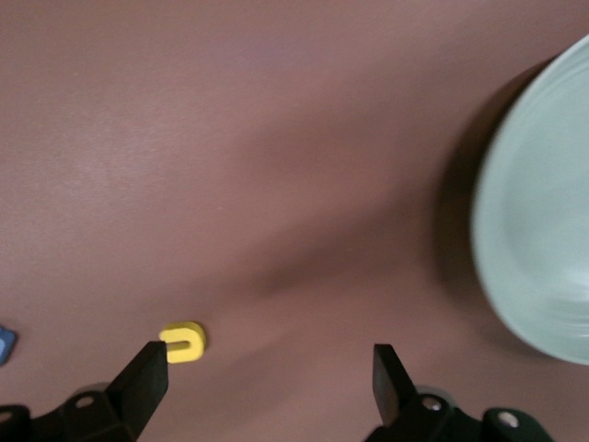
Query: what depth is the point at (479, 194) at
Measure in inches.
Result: 7.2 inches, roughly.
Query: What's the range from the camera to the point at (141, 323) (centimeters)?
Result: Approximately 21.9 centimeters.
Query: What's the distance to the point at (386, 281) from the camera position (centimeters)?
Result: It's roughly 21.9 centimeters from the lens.
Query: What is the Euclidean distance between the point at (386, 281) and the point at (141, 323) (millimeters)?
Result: Roughly 154 millimeters in a straight line.
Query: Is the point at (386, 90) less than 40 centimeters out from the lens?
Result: yes
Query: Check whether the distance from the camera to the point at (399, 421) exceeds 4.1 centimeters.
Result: yes
